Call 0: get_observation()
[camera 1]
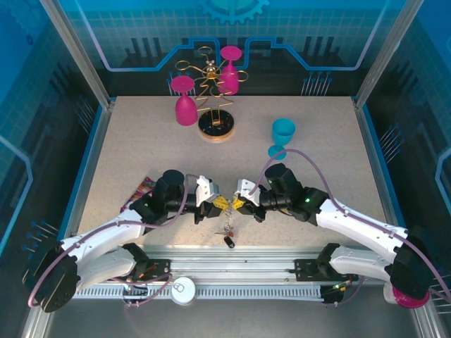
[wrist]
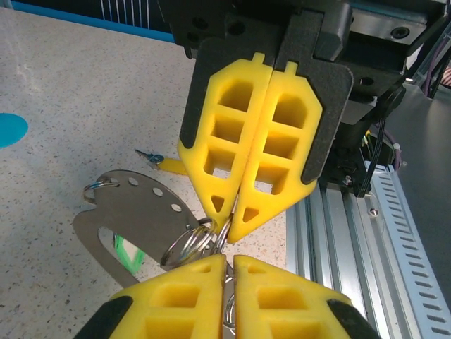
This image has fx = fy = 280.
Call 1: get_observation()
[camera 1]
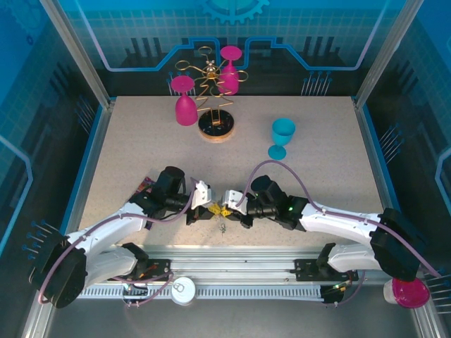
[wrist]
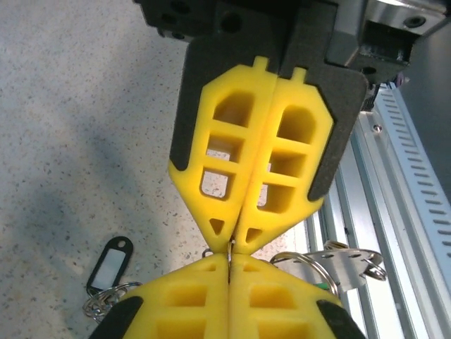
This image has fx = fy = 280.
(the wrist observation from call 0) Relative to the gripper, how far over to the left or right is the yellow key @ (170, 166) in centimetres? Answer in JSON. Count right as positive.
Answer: {"right_cm": -7.5}
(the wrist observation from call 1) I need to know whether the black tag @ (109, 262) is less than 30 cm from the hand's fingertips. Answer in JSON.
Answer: {"estimate": true}
